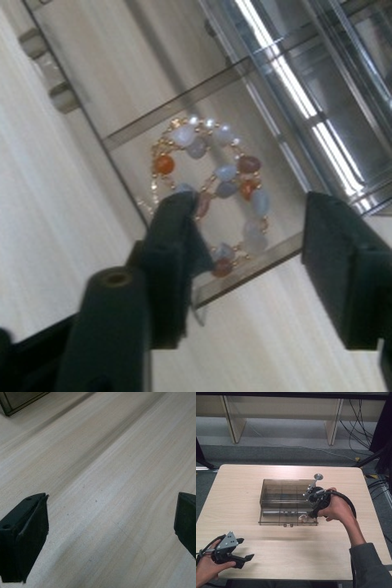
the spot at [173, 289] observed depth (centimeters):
8
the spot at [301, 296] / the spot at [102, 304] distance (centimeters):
18
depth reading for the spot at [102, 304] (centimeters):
6
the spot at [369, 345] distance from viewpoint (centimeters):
7
